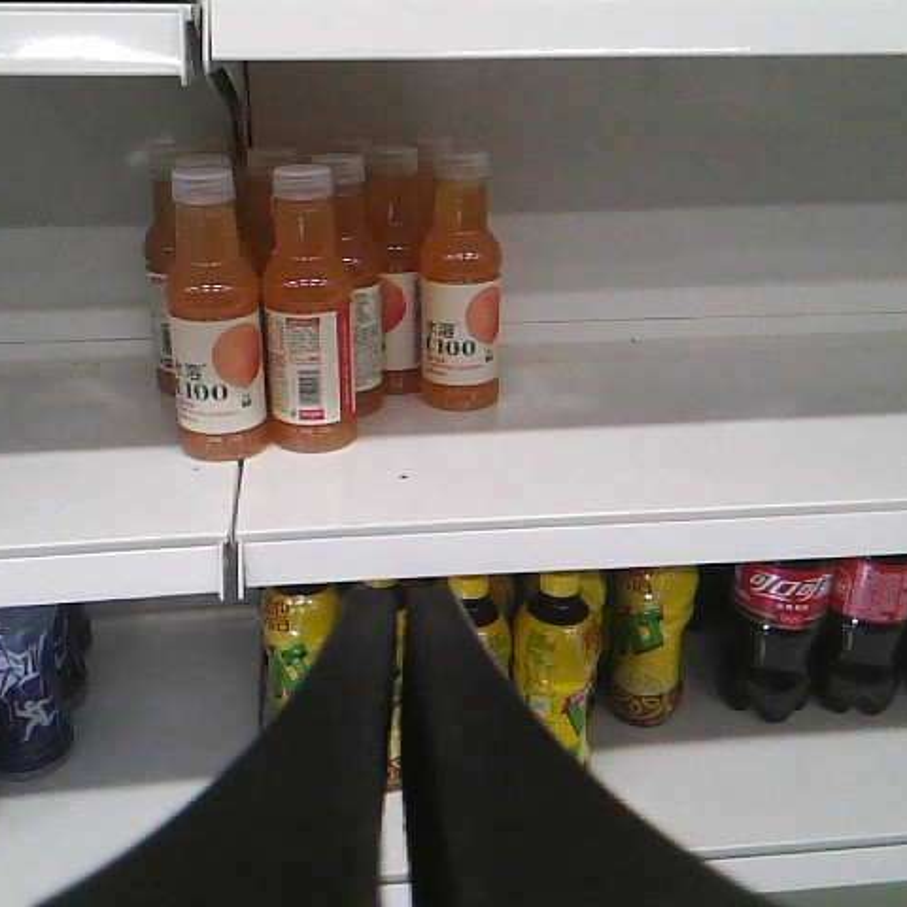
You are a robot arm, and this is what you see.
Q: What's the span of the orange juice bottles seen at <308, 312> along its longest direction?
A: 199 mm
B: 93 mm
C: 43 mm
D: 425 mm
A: A
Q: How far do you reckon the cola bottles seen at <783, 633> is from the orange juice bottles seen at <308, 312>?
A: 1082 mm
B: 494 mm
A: B
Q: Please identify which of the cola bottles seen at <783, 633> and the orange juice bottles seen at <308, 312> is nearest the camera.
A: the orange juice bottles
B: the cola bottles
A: A
